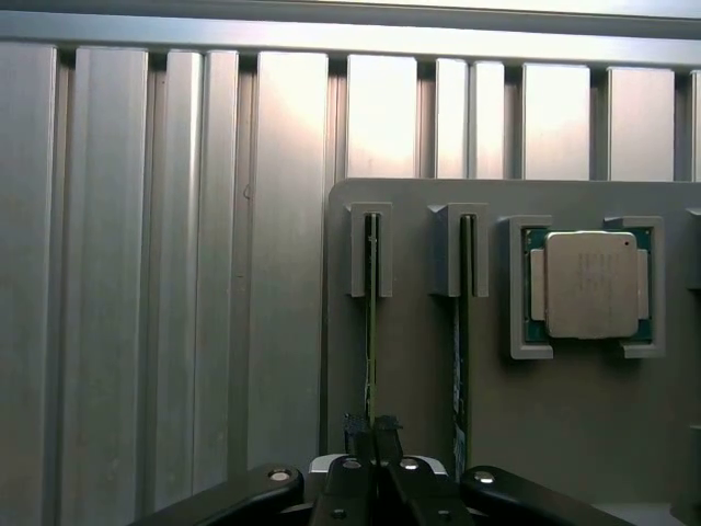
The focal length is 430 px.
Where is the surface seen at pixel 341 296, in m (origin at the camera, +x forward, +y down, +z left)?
(0.186, 0.012, 0.004)

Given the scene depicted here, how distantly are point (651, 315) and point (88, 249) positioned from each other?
0.787 ft

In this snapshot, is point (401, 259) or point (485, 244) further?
point (401, 259)

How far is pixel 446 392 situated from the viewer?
18.2 centimetres

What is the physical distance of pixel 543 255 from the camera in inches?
6.83

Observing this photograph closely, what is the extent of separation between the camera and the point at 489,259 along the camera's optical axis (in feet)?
0.600

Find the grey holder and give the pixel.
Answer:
(416,374)

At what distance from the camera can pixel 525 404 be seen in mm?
184

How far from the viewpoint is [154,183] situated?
0.188 meters

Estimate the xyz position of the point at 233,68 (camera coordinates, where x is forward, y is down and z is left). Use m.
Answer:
(0.190, -0.089, 0.051)

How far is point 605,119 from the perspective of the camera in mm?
197

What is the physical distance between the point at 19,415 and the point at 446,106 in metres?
0.230

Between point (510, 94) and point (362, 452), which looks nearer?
point (362, 452)

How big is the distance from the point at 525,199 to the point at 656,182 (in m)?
0.062

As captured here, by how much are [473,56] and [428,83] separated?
0.077 feet

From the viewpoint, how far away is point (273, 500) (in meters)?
0.086

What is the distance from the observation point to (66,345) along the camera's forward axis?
0.607 ft

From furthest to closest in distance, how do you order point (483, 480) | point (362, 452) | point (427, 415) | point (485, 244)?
point (427, 415)
point (485, 244)
point (362, 452)
point (483, 480)
